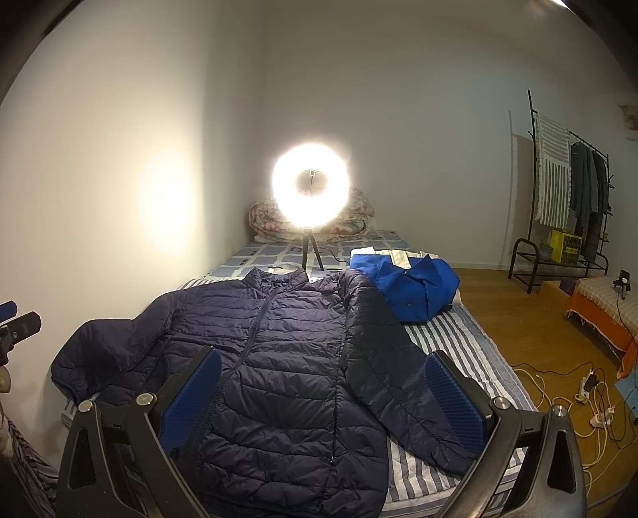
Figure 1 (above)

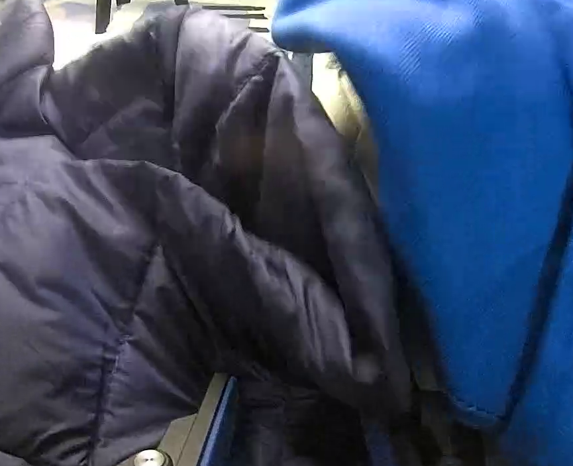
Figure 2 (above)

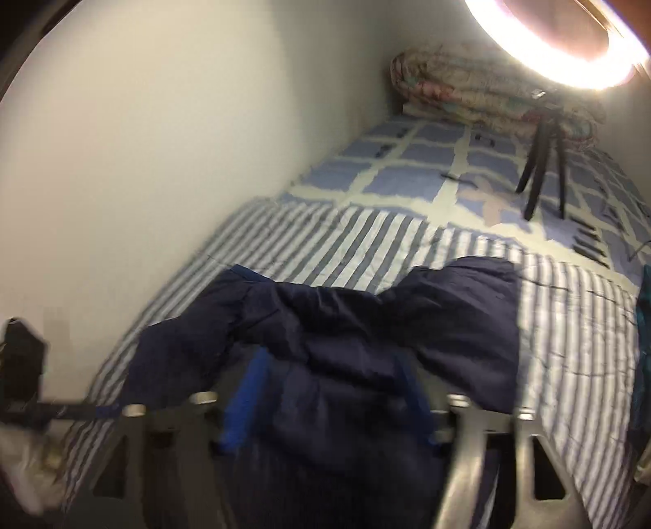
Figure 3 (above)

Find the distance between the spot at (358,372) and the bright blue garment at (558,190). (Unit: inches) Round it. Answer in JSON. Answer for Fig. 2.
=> {"value_in": 2}
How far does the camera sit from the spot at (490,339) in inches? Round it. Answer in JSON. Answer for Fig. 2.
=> {"value_in": 3}
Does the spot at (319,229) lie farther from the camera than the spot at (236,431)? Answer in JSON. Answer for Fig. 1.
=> {"value": true}
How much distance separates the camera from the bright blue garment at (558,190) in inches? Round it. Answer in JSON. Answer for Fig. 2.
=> {"value_in": 3}
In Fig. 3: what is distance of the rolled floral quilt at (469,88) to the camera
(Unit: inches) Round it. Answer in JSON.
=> {"value_in": 22}
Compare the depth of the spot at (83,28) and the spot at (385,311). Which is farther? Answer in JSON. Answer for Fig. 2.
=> {"value": "spot at (83,28)"}
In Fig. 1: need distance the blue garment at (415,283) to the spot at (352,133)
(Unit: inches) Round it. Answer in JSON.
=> {"value_in": 62}
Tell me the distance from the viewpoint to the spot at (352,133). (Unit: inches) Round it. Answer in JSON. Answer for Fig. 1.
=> {"value_in": 69}
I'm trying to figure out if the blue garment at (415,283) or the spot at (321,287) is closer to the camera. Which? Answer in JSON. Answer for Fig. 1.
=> {"value": "blue garment at (415,283)"}
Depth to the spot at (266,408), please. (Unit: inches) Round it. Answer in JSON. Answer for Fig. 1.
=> {"value_in": 14}
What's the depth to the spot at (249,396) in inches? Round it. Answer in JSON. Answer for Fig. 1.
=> {"value_in": 15}
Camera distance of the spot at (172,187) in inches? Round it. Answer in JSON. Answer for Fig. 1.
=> {"value_in": 31}
